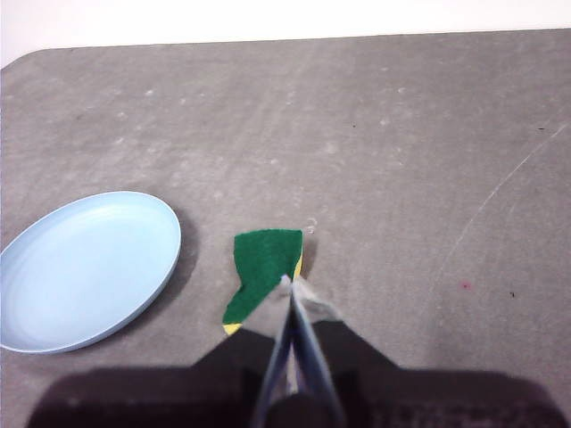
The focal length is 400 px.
So how far is the spot at pixel [442, 223] from the spot at pixel [211, 289]? [centimeters] Leave out the unit. 23.9
So how far is the spot at pixel [239, 201] from the spot at pixel [465, 172]? [centimeters] Leave out the unit. 26.0
So how far is the sponge near [260, 274] from the spot at pixel [65, 100]? [centimeters] Leave out the unit. 58.9
So how far is the spot at pixel [145, 53] from the spot at pixel [319, 360]? [centimeters] Leave out the unit. 88.4
Along the viewing direction, how far away is the spot at pixel [442, 223]? [centimeters] Leave out the unit. 40.9
Tell me if the sponge near [260, 274] is farther away than the spot at pixel [145, 53]. (Y/N) N
Give me the difference in range between the spot at pixel [65, 100] and the spot at pixel [239, 201], the first being farther. [centimeters] Leave out the unit. 24.8
From the camera's point of view, is the spot at pixel [465, 172] or the spot at pixel [319, 360] farther away? spot at pixel [465, 172]
